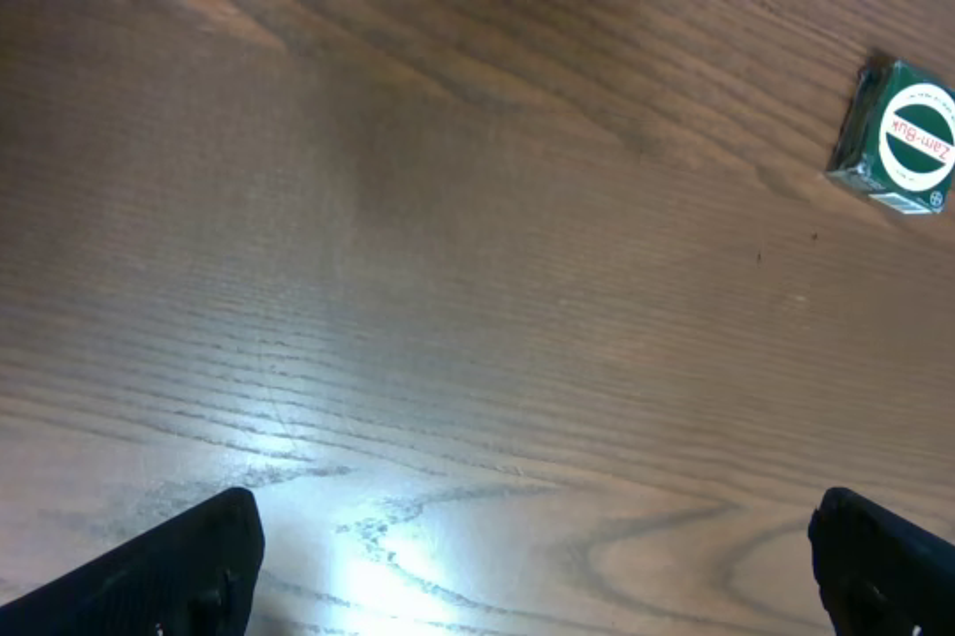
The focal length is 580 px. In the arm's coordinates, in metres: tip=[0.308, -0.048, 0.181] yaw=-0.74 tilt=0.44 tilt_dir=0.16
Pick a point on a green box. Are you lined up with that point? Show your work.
Green box: pixel (909, 121)
Going straight down, the gripper lands at: (416, 344)
Error right in the picture ≈ 0.259 m
Error up in the picture ≈ 0.118 m
Picture right, in the arm's axes = (cos(yaw), sin(yaw)) = (cos(-0.74), sin(-0.74)) = (0.738, -0.674)
Picture up, in the arm's axes = (-sin(yaw), cos(yaw)) = (0.674, 0.738)
Move = error right × picture right + error up × picture up = 0.259 × (0.738, -0.674) + 0.118 × (0.674, 0.738) = (0.271, -0.087) m
Goal = tip + move = (0.308, -0.048) + (0.271, -0.087) = (0.579, -0.135) m
Distance to move = √(0.271² + (-0.087)²) = 0.285 m
Lined up (within 0.02 m)? 0.285 ≥ 0.02, so no
